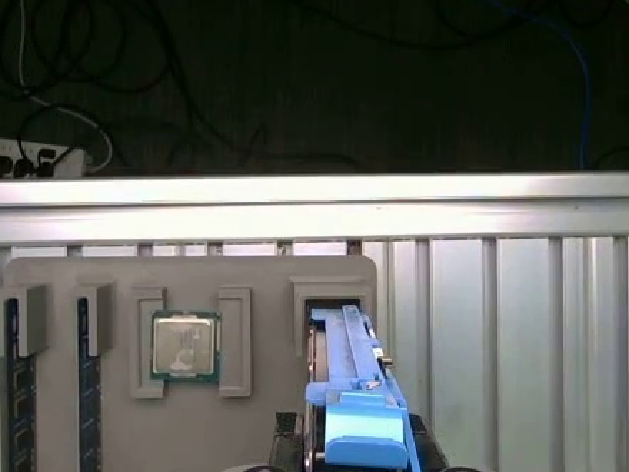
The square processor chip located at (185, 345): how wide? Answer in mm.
36 millimeters
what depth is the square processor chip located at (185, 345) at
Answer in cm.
30.2 centimeters
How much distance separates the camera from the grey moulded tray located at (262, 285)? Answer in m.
0.314 meters
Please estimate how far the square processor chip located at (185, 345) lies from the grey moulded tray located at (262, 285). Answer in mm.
52 millimeters
